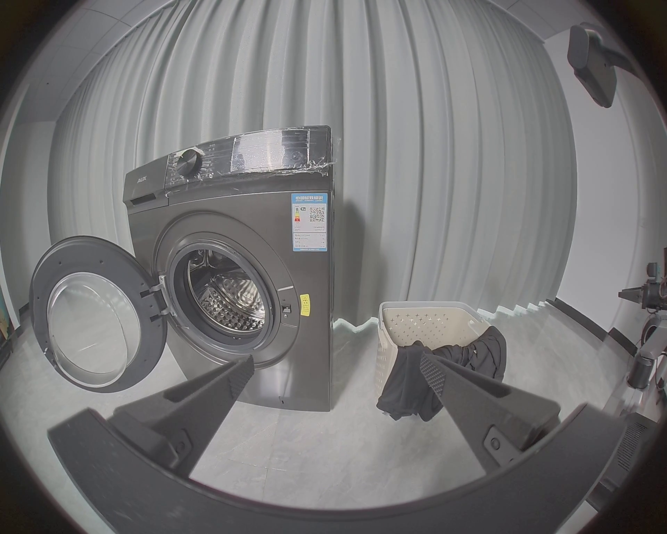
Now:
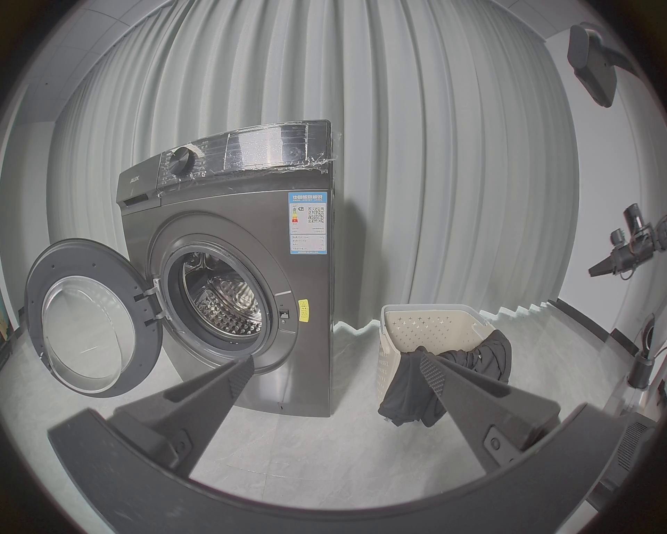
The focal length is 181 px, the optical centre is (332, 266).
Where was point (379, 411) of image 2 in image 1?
[378, 405]
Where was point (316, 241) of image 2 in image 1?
[317, 239]
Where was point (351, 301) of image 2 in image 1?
[350, 297]
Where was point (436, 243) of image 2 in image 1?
[434, 243]
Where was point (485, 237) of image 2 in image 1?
[482, 236]
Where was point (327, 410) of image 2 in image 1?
[327, 405]
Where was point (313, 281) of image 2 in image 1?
[314, 276]
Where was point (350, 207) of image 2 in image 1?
[349, 207]
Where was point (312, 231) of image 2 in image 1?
[314, 230]
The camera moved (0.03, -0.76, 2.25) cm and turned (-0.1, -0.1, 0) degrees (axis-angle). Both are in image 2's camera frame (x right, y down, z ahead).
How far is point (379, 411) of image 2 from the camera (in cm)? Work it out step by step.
Match in image 1: (378, 405)
Lens distortion: too large to triangulate
Estimated depth ≈ 46.6 cm
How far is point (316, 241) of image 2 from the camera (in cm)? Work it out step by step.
Match in image 1: (317, 239)
Lens distortion: small
Corrected for the turn = (317, 239) rotated by (0.1, 0.1, 0) degrees = (317, 239)
Parallax in y = 239 - 241 = -2 px, too small to triangulate
Estimated depth ≈ 32.0 cm
